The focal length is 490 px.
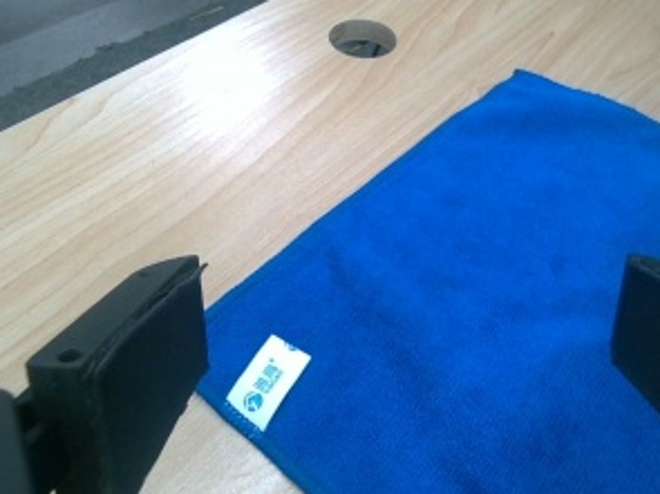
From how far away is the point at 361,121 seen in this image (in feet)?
0.982

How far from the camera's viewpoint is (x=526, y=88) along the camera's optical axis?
319mm

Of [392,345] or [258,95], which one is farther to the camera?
[258,95]

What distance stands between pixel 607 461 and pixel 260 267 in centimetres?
16.9

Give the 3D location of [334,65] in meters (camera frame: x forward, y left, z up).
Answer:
(0.331, -0.004, 0.123)

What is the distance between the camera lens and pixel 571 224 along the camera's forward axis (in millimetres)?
253

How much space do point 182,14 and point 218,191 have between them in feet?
4.470

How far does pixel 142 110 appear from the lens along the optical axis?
300mm

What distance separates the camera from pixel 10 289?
0.745ft

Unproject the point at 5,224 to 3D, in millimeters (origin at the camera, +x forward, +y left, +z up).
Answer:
(248, 160, 11)

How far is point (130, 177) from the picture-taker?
0.268 meters

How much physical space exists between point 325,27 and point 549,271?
0.789 ft

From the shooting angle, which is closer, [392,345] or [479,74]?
[392,345]

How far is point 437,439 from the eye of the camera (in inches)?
7.41

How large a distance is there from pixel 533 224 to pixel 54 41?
1.443 metres

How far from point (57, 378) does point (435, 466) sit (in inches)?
6.18

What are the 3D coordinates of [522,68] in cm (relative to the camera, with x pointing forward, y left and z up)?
(33.7, -13.7, 12.7)

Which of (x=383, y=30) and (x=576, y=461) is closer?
(x=576, y=461)

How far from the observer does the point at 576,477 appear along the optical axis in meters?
0.180

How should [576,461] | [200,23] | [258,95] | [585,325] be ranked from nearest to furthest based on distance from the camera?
[576,461]
[585,325]
[258,95]
[200,23]

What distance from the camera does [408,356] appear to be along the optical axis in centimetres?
20.8

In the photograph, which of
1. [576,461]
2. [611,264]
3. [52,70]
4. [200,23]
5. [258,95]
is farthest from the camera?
[200,23]

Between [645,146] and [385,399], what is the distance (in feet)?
0.761
